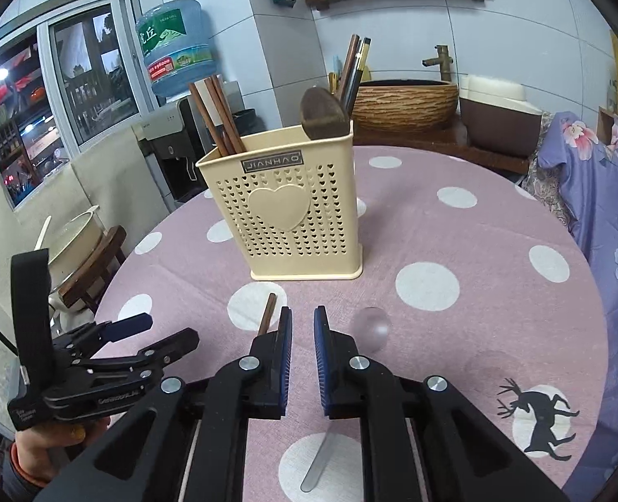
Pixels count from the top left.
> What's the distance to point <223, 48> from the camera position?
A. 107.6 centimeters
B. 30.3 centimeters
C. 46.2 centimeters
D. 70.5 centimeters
D. 70.5 centimeters
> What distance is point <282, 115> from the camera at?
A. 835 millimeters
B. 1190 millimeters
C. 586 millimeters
A. 835 millimeters
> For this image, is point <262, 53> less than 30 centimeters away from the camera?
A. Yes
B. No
B. No
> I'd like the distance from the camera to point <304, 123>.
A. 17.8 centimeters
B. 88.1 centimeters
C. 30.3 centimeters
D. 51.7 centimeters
A. 17.8 centimeters
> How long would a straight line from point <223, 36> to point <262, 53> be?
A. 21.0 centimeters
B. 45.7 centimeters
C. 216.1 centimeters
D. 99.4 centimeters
A. 21.0 centimeters
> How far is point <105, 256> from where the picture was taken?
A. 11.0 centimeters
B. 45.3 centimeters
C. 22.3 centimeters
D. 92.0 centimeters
B. 45.3 centimeters
